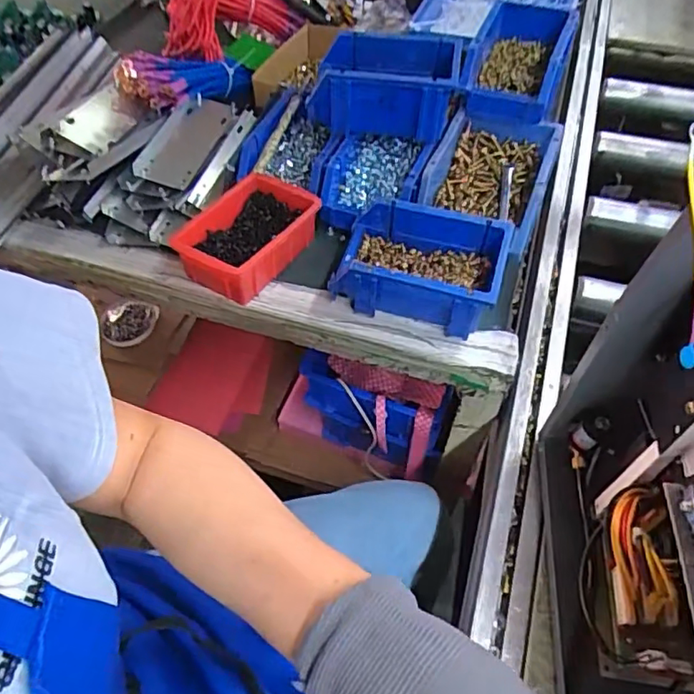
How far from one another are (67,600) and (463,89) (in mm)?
626

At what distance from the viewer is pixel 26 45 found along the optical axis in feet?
3.386

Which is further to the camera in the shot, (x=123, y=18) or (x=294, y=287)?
(x=123, y=18)

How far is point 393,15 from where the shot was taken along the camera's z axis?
91.4 cm

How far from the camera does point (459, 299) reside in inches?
20.63

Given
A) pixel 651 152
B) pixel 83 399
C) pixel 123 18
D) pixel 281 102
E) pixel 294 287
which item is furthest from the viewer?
pixel 123 18

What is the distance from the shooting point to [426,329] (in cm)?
58.4

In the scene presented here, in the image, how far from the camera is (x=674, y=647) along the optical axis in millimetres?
411

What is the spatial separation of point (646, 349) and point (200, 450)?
12.74 inches

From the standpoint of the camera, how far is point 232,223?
2.135 ft

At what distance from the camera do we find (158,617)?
45.9 cm

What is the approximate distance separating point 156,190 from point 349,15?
0.532 meters

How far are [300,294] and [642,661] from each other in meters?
0.427

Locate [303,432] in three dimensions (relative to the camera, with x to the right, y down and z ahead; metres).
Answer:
(-0.070, 0.136, 0.898)

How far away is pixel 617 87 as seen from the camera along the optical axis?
3.063 feet

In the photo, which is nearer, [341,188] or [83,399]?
[83,399]

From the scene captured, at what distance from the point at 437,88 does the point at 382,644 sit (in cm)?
53.9

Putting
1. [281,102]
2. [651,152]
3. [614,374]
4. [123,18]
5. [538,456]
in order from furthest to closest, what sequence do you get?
[123,18] > [651,152] > [281,102] > [538,456] > [614,374]

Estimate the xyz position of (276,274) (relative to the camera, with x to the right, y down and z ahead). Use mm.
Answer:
(-78, -79, 624)

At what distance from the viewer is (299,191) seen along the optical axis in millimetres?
636

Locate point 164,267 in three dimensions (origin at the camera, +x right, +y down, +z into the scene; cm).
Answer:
(-20.4, -8.8, 62.7)

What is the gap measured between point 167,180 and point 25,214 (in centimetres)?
17.0
